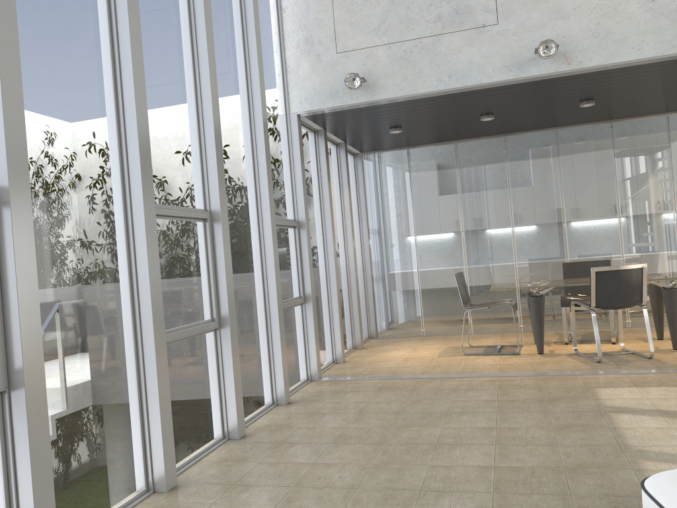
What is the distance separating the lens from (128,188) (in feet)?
10.7

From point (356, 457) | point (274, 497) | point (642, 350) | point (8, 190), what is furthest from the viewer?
point (642, 350)

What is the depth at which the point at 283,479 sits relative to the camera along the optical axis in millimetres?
3282

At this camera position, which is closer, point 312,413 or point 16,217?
point 16,217

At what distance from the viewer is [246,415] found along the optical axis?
4520 mm

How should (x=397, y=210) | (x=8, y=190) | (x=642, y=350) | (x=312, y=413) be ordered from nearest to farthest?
(x=8, y=190)
(x=312, y=413)
(x=642, y=350)
(x=397, y=210)

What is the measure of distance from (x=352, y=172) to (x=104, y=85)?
214 inches

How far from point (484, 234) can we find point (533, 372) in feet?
9.88

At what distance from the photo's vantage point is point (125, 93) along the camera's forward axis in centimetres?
326

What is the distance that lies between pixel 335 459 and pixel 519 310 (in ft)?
16.6

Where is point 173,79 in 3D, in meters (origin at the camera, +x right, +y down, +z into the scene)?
(-1.09, -1.15, 3.88)

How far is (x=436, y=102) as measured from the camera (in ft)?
19.5

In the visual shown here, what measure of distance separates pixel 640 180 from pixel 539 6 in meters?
3.35

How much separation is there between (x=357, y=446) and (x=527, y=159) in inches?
213

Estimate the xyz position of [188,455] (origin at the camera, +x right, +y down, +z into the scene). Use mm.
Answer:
(-944, 1264, 3680)

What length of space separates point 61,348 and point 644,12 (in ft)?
17.0

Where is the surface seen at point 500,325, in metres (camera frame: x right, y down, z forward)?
(2.22, 0.98, 8.04)

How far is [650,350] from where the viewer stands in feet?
18.4

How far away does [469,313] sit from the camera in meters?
8.18

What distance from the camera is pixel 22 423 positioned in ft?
7.76

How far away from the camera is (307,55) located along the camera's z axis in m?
5.85

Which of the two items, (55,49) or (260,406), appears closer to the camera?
(55,49)

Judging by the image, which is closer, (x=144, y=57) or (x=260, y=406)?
(x=144, y=57)
